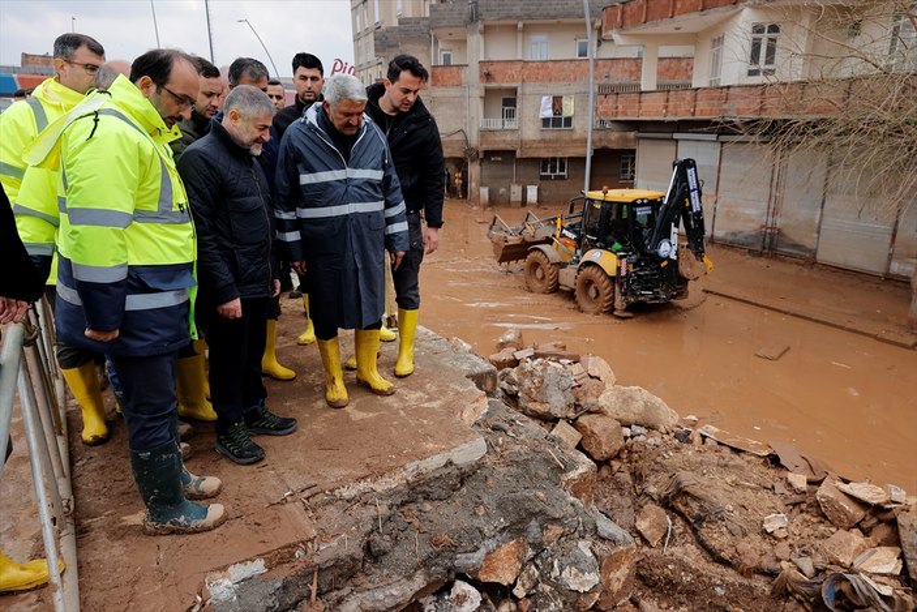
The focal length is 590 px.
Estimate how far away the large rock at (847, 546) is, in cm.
453.5
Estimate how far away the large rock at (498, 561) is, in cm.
313.3
